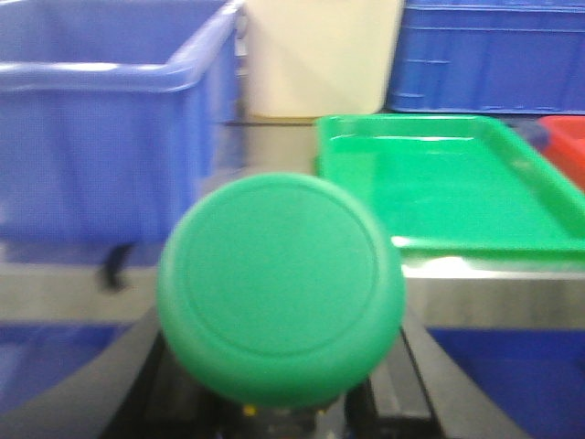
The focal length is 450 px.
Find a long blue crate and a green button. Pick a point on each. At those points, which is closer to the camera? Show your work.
Long blue crate: at (116, 89), depth: about 32.9 cm
Green button: at (281, 283), depth: about 7.4 cm
Depths: 7.4 < 32.9
Closer: green button
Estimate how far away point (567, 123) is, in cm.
64.4
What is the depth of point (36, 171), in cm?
36.7
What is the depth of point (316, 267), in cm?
7.5
